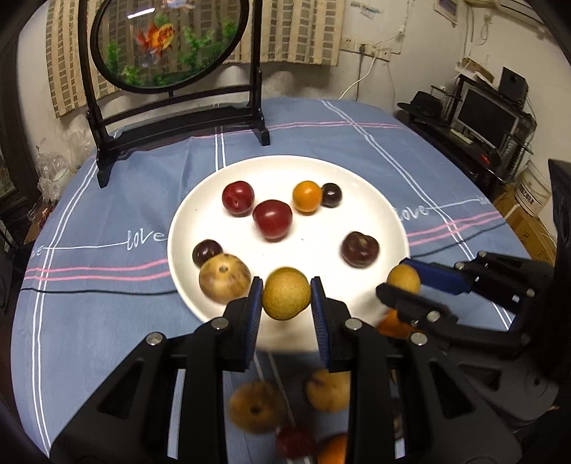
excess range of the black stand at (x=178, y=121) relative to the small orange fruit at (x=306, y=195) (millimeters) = 117
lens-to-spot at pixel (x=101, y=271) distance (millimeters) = 190
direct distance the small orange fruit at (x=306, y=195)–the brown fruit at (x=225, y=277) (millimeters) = 130
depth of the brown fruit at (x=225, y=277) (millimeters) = 170
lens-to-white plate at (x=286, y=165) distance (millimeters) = 301
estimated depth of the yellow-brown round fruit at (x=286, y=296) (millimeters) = 106
